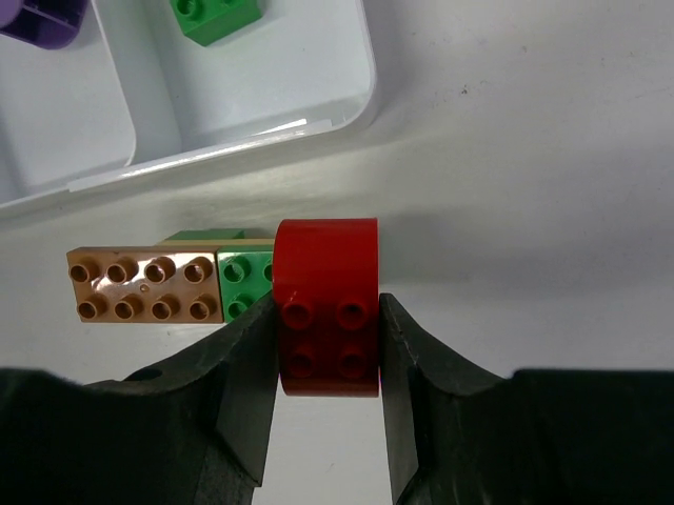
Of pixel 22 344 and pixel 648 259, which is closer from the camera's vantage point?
pixel 648 259

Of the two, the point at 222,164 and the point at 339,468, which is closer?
the point at 222,164

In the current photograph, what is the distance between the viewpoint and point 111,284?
168 mm

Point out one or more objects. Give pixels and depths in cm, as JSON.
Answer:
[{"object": "red brick", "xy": [326, 305], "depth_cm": 12.8}]

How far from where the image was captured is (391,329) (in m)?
0.106

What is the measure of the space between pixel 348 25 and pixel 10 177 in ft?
0.630

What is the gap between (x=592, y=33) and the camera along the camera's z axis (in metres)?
0.172

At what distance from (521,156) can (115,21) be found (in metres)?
0.184

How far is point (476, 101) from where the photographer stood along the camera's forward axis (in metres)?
0.184

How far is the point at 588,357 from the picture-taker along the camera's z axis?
200mm

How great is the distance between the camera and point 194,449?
0.063 metres

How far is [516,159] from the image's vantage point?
0.187 meters

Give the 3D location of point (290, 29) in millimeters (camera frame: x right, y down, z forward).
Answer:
(-25, -101, 187)

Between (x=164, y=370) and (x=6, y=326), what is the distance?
0.784ft

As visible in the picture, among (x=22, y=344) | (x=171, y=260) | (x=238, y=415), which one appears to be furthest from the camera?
(x=22, y=344)

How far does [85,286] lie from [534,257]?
0.198 meters

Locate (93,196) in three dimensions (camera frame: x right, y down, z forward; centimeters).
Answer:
(-13.5, -2.9, 21.8)

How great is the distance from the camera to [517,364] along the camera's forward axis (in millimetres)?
206
